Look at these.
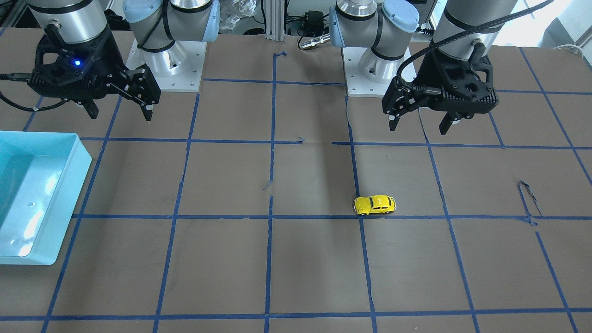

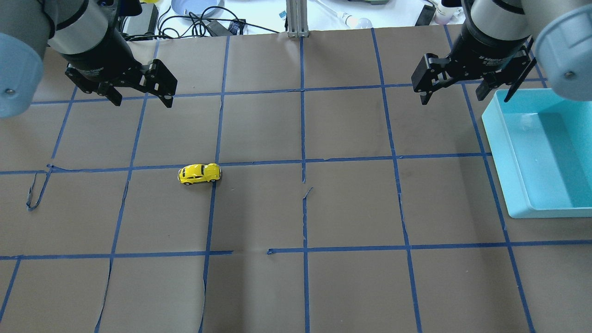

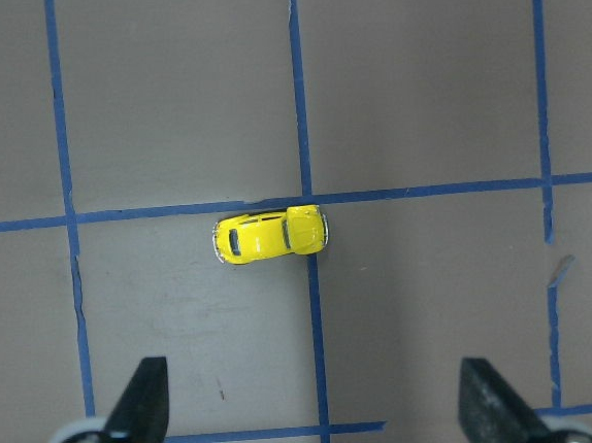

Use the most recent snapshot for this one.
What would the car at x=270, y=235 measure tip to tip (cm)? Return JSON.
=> {"answer_cm": 11.2}
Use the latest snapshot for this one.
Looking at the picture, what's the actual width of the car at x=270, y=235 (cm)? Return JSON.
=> {"answer_cm": 4.3}
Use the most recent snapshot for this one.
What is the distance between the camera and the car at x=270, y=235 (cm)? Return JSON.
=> {"answer_cm": 44.4}
